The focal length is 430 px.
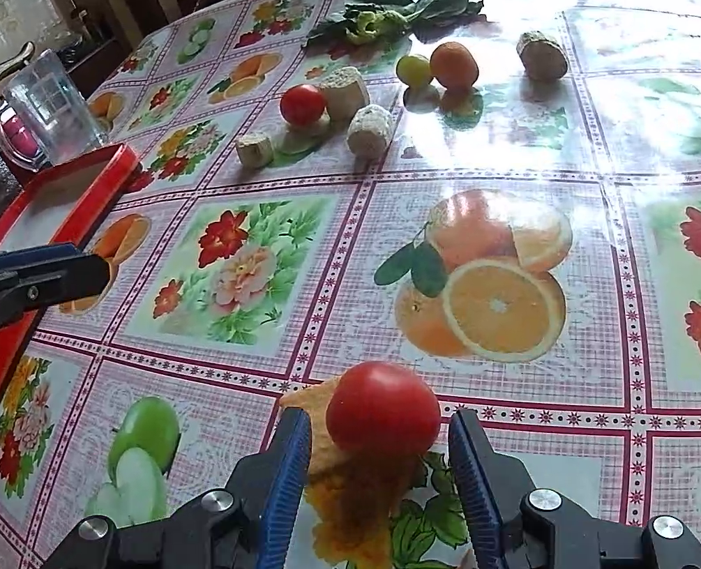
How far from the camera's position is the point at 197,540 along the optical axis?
64 mm

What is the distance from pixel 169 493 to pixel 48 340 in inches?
6.49

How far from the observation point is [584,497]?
0.340ft

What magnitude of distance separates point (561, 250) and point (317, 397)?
0.373 ft

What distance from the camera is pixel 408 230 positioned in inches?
7.66

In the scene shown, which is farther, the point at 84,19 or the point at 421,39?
the point at 84,19

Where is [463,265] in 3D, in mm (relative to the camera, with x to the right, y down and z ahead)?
(46, -8, 172)

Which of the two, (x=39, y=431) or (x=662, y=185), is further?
(x=39, y=431)

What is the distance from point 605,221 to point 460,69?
0.481 feet

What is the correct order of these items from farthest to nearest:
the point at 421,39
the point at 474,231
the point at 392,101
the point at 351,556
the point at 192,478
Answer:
the point at 421,39, the point at 392,101, the point at 474,231, the point at 192,478, the point at 351,556

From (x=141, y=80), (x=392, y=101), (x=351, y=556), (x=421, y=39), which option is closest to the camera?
(x=351, y=556)

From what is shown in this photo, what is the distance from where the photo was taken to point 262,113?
0.327 meters

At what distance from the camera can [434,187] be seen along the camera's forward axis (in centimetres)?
20.9

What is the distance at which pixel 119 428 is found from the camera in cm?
17.2

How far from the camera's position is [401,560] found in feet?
0.359

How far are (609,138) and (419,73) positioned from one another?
136 millimetres

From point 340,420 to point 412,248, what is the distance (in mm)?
93

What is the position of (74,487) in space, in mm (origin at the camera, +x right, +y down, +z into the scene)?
(-135, 94, 159)

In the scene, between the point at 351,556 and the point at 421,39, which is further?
the point at 421,39

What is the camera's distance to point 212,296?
20.5 cm

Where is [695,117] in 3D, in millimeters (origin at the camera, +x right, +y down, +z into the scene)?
(196, -101, 174)

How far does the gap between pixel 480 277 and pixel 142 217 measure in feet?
0.785

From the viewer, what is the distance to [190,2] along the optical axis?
1577 millimetres
